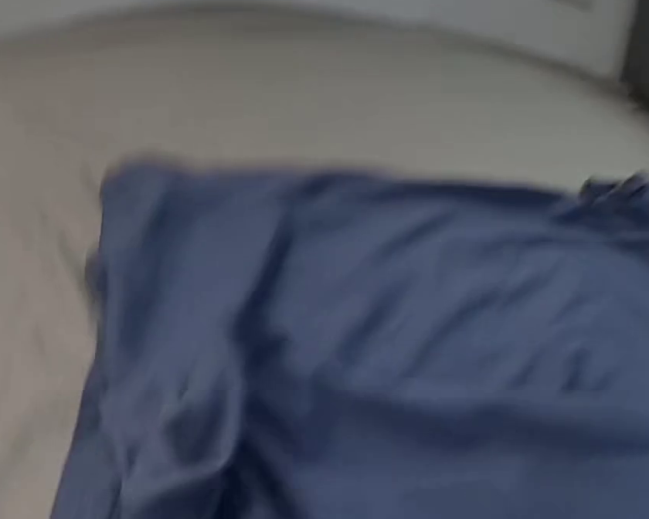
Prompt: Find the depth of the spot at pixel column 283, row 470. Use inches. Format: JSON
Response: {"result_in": 6.3}

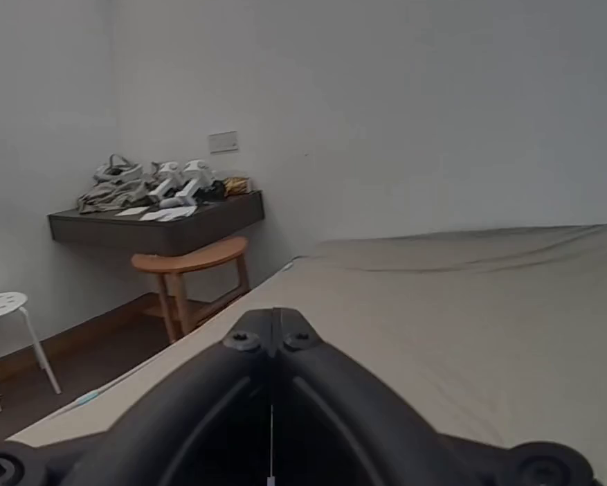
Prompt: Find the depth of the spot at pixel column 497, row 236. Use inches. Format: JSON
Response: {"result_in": 54.3}

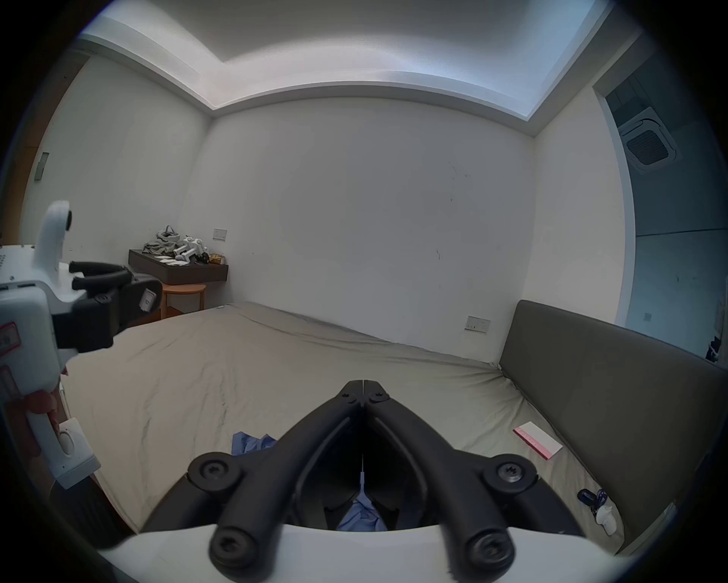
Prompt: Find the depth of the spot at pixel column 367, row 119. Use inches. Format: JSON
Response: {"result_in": 52.1}

